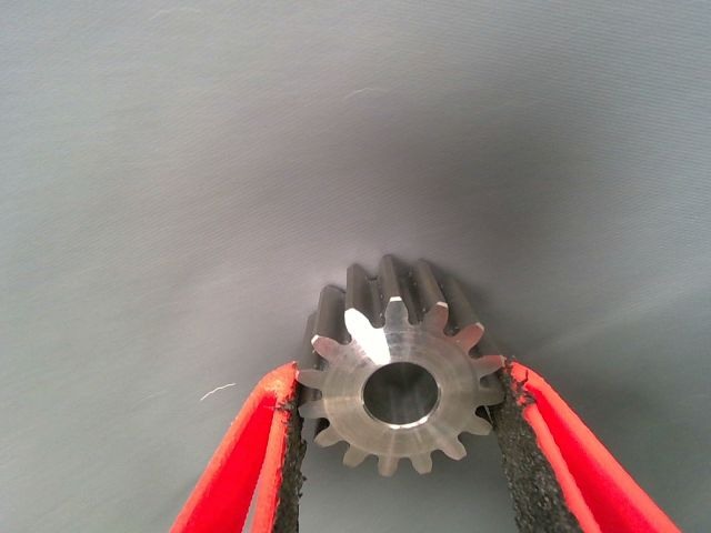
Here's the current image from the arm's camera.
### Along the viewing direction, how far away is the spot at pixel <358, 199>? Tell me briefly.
The spot at pixel <358, 199> has a depth from the camera of 9.8 cm.

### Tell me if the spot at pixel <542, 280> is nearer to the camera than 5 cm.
No

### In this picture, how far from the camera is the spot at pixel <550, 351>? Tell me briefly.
The z-distance from the camera to the spot at pixel <550, 351> is 11.1 cm.

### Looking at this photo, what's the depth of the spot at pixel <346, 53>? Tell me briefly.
The camera sees the spot at pixel <346, 53> at a depth of 8.7 cm.

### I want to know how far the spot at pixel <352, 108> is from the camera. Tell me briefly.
Looking through the camera, the spot at pixel <352, 108> is about 9.1 cm away.

